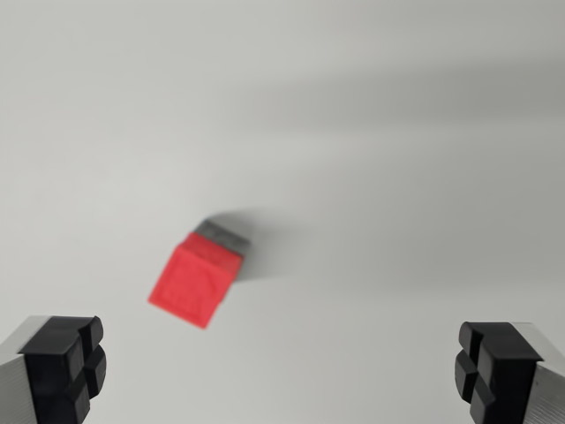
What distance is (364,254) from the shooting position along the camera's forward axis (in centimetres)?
46.9

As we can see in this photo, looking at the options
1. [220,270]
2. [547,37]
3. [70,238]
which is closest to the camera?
[220,270]

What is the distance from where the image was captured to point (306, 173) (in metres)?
0.455

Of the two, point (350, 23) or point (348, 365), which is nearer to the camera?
point (350, 23)

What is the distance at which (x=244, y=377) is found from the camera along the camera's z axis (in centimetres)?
49.8

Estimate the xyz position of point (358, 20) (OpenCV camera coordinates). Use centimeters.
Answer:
(6.5, -18.3, 42.8)

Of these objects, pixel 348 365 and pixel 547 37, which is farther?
pixel 348 365

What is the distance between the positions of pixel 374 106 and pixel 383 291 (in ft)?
0.629

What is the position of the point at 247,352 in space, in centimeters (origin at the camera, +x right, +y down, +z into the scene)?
(-4.7, 15.2, 49.2)

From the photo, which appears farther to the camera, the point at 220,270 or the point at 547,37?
the point at 547,37

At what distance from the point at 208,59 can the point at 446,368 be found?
0.408 metres

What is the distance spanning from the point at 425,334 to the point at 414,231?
0.374 feet

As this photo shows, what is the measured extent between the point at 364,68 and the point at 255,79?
106 millimetres

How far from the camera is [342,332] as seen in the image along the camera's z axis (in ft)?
1.591

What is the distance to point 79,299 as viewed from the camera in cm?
48.6

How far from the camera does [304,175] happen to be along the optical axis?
0.456m

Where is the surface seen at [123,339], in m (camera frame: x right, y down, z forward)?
(-0.183, 0.138, 0.493)

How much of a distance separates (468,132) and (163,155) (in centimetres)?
30.6

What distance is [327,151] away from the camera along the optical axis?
451mm

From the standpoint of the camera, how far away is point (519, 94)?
0.437 meters

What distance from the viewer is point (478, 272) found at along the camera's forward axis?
0.469 metres

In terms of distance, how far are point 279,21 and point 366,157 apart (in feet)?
0.511

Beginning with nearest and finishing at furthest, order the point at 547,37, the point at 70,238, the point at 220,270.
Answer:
the point at 220,270, the point at 547,37, the point at 70,238
